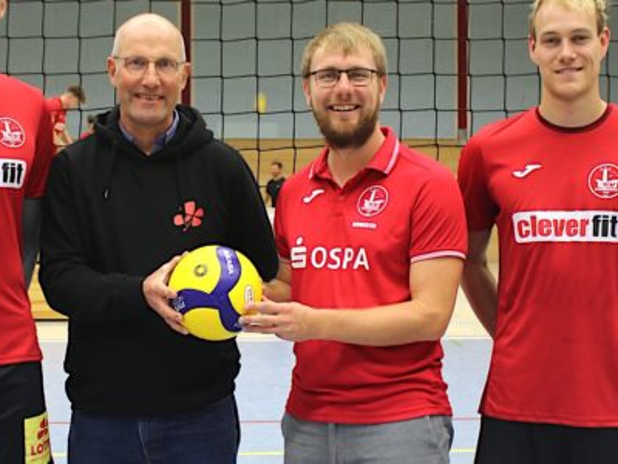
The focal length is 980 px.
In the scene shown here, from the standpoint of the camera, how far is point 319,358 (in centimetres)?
226

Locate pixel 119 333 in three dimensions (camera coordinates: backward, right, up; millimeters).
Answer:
(-2300, -447, -239)

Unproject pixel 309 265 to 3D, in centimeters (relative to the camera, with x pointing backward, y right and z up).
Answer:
(-226, 0, -8)

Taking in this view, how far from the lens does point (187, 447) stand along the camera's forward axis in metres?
2.29

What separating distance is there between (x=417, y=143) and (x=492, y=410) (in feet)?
40.7

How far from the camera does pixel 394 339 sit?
7.07ft

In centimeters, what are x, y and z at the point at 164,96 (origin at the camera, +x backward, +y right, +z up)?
(-229, -34, 32)

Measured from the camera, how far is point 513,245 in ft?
7.81

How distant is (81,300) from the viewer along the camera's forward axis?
2175mm

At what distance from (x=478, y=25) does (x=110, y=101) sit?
5496 mm

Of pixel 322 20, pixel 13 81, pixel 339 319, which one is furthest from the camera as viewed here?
pixel 322 20

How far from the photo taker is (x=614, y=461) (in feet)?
7.65

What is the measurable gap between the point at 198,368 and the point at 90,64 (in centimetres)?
1255

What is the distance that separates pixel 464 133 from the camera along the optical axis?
8.15 metres

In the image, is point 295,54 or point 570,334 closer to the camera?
point 570,334

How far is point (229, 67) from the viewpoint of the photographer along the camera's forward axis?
47.8 feet

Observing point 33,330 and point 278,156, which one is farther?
point 278,156

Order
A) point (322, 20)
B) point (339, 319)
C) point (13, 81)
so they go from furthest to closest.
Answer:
point (322, 20) > point (13, 81) > point (339, 319)

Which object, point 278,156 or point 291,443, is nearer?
point 291,443

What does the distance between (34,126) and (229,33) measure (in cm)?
1222

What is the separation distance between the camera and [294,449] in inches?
89.4

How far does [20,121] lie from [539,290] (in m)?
1.33

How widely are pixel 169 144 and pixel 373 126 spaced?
0.48 meters
